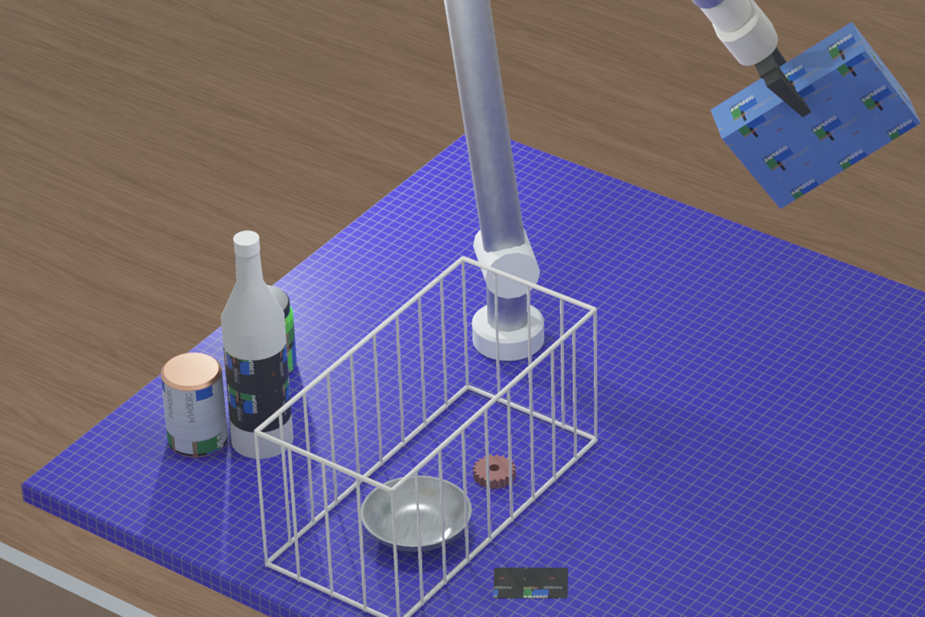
(1) For a two-finger grasp, how wide is the box?
A: 0.06 m
B: 0.10 m
C: 0.21 m
D: 0.14 m
Solution: C
(2) Can you estimate how long the can is?
A: 0.13 m
B: 0.22 m
C: 0.38 m
D: 0.07 m
Solution: A
(3) Measure the width of the can from the image.
A: 0.02 m
B: 0.04 m
C: 0.07 m
Solution: C
(4) What's the depth of the card in this frame?
A: 3.97 m
B: 8.49 m
C: 1.85 m
Solution: A
